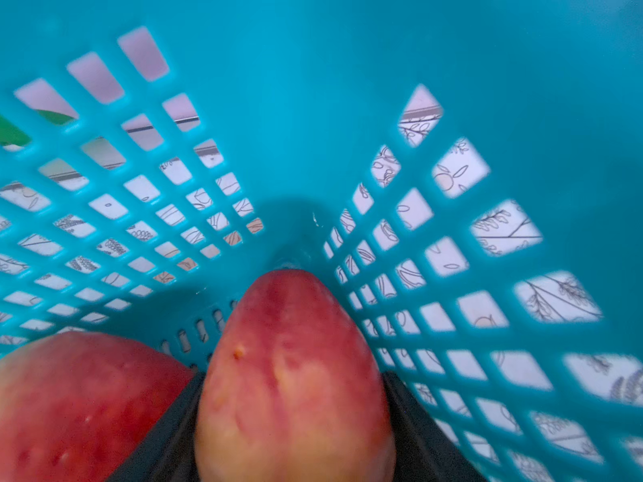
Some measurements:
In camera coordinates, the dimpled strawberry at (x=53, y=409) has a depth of 7.3 cm.
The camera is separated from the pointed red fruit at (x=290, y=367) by 7.6 cm.
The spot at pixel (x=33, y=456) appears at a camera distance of 6.7 cm.
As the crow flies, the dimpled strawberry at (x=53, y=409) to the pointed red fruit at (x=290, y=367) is 7.1 cm.
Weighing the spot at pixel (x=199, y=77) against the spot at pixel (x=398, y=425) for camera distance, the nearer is the spot at pixel (x=199, y=77).
